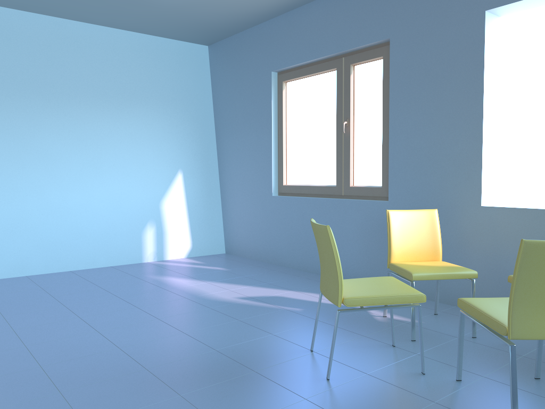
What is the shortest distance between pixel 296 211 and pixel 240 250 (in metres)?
1.09

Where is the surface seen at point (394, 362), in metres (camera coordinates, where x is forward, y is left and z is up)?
(2.33, -0.60, -0.78)

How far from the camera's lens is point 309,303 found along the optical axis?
341cm

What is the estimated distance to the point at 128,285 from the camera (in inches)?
158

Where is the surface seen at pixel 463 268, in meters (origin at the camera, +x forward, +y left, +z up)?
(2.73, -1.10, -0.37)

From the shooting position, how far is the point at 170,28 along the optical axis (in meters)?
5.06

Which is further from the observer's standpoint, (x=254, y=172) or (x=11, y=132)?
(x=254, y=172)

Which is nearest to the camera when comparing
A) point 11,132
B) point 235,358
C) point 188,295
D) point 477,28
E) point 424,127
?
point 235,358

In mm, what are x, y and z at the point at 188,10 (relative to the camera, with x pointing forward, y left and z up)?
(4518, 807, 1852)

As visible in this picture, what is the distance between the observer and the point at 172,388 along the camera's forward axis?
2.05 metres

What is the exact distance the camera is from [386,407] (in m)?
1.87

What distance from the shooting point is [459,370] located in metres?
2.10

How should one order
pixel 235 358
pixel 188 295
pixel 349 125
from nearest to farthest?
pixel 235 358 < pixel 188 295 < pixel 349 125

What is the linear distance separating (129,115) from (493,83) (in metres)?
3.56

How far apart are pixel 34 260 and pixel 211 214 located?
1.94 metres

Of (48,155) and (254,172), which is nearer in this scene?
(48,155)

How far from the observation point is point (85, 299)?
355cm

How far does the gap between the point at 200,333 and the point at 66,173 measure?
2648 millimetres

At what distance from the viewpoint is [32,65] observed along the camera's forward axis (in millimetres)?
4499

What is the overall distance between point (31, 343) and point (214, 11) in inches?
132

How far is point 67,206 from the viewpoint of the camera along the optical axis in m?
4.59

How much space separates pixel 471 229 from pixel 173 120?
3.48m
